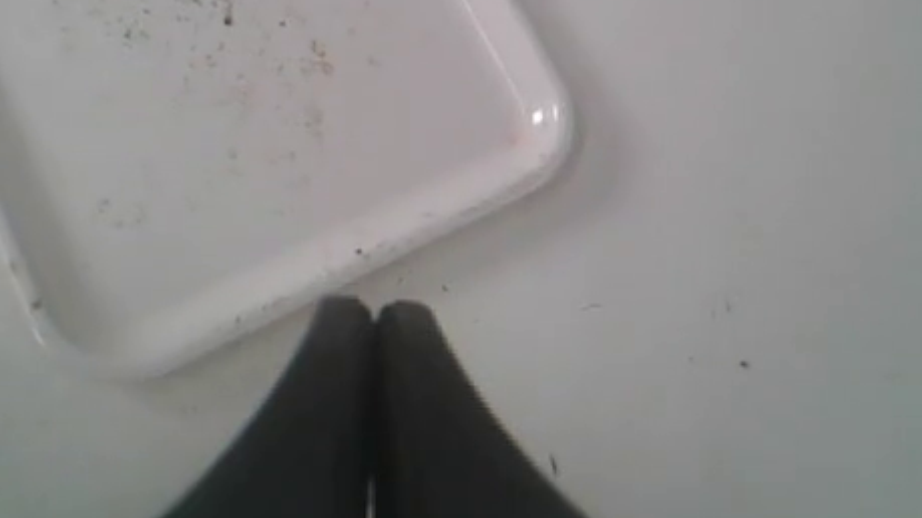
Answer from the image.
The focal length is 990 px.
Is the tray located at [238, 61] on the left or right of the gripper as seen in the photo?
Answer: left
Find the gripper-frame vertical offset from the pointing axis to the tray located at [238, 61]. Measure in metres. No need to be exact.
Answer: down 0.03 m
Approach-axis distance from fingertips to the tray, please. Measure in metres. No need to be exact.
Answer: roughly 0.23 m
